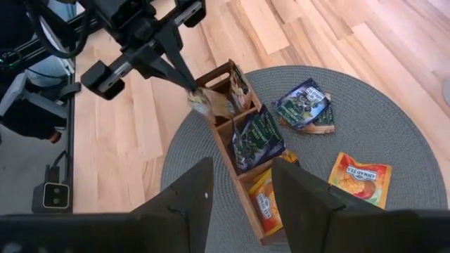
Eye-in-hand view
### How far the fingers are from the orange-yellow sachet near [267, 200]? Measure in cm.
Approximately 18.3 cm

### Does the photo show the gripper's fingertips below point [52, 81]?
Yes

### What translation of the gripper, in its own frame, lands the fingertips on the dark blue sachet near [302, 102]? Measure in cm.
Right: 10.6 cm; down: 2.7 cm; forward: 23.0 cm

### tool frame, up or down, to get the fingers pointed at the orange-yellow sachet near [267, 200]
Down

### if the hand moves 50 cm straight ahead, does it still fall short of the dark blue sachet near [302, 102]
No

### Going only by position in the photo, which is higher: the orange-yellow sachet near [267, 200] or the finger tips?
The finger tips

